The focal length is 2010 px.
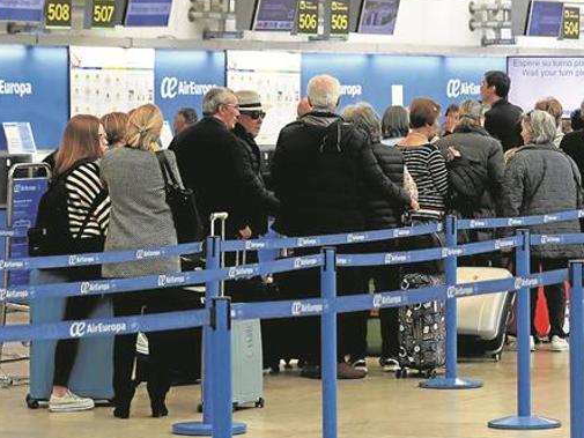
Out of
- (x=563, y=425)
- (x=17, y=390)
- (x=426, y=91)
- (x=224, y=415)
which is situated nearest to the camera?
(x=224, y=415)

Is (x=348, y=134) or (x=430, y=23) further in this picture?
(x=430, y=23)

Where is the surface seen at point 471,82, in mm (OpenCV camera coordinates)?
(2110, -1608, 23659)

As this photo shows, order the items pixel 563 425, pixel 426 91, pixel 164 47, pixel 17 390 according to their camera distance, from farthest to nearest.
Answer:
pixel 426 91 → pixel 164 47 → pixel 17 390 → pixel 563 425

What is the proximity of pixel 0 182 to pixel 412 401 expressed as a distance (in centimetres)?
584

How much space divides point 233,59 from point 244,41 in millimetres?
249

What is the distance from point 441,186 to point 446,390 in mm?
1572

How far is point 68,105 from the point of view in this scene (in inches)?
724

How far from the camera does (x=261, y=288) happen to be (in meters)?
11.5

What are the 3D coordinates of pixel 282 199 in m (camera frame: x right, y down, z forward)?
(-0.05, -0.12, 11.81)

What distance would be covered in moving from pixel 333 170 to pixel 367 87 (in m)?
10.7

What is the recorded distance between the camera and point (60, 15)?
17661 mm

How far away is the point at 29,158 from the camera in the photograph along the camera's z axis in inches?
625

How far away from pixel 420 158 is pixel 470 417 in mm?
2572

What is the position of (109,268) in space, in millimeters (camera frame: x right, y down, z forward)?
(-920, 251, 10203)

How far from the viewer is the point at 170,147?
12.0 m

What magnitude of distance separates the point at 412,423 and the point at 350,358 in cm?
202

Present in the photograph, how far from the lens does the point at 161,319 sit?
690 centimetres

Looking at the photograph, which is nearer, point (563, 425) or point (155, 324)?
point (155, 324)

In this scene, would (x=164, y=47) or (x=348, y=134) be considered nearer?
(x=348, y=134)

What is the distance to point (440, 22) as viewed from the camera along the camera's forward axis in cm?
2314

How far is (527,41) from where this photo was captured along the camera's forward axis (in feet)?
80.8

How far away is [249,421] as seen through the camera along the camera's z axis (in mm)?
10180
